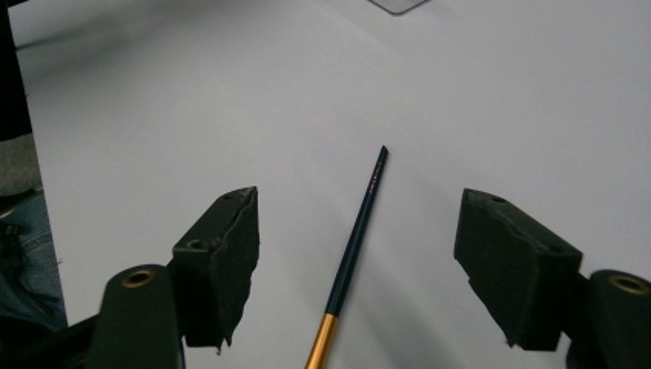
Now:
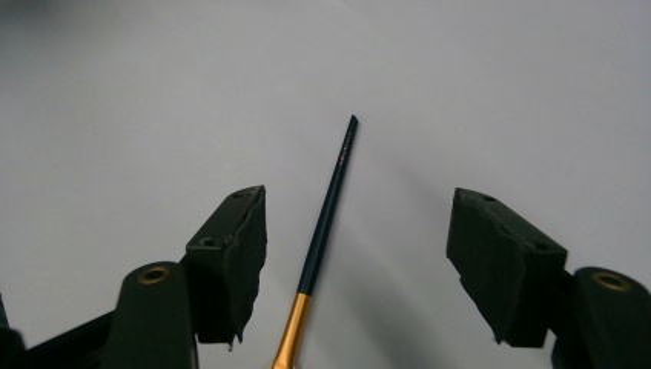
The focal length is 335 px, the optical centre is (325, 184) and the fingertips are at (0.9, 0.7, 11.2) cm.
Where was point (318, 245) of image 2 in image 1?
[346, 267]
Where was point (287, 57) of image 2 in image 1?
[325, 90]
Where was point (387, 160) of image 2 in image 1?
[416, 190]
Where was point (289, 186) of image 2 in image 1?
[321, 211]
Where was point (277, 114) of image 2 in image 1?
[312, 142]
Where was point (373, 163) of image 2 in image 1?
[402, 192]
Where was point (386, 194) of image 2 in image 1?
[414, 222]
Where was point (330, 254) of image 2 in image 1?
[358, 277]
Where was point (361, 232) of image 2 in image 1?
[389, 258]
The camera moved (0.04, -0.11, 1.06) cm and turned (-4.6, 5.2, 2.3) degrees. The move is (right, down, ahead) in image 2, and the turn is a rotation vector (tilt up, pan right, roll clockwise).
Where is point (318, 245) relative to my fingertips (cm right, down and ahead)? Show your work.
Same point in image 1: (346, 267)
Lens distortion: small
Without the rotation = (346, 267) rotated by (4.6, -5.2, -2.3) degrees = (318, 239)
Disparity in y = 239 - 245 = -6 px, too small to triangulate
Estimated depth: about 16.6 cm
Right of the camera = (x - centre x) * depth / focal length = (318 - 325) * 16.6 / 335 = -0.3 cm
Down from the camera = (y - centre y) * depth / focal length = (245 - 184) * 16.6 / 335 = 3.0 cm
From the fingertips = (right, down, depth) - fingertips = (-0.3, 3.0, 16.6) - (0.9, 0.7, 11.2) = (-1.2, 2.3, 5.4) cm
Would the fingertips close on that exact spot? no
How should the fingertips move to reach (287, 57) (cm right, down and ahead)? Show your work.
Same point in image 1: (325, 90)
Lens distortion: small
Without the rotation = (325, 90) rotated by (4.6, -5.2, -2.3) degrees = (290, 60)
Disparity in x = 290 - 287 = 3 px, too small to triangulate
Estimated depth: about 23.8 cm
Right of the camera = (x - centre x) * depth / focal length = (287 - 325) * 23.8 / 335 = -2.7 cm
Down from the camera = (y - centre y) * depth / focal length = (57 - 184) * 23.8 / 335 = -9.0 cm
From the fingertips = (right, down, depth) - fingertips = (-2.7, -9.0, 23.8) - (0.9, 0.7, 11.2) = (-3.6, -9.7, 12.6) cm
Would the fingertips close on that exact spot? no
